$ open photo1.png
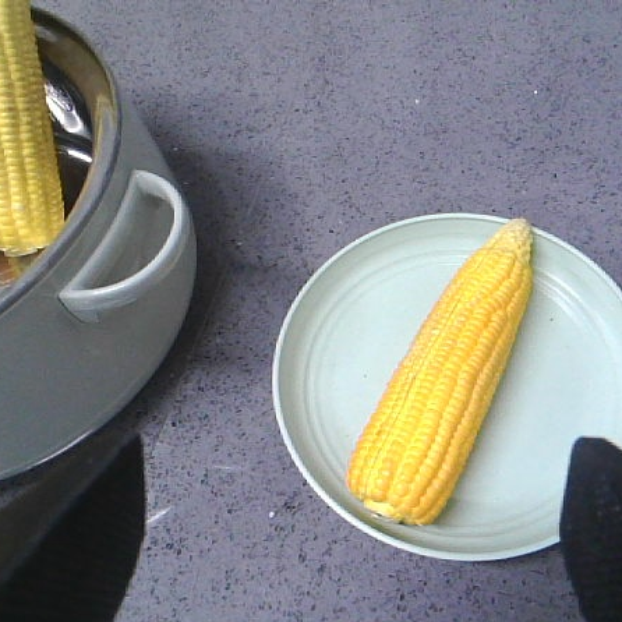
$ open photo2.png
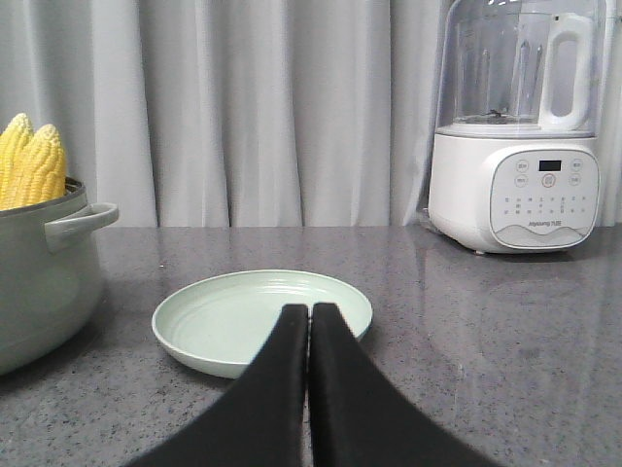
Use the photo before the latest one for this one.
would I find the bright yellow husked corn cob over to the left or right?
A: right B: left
A
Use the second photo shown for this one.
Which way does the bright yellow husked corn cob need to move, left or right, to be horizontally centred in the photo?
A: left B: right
B
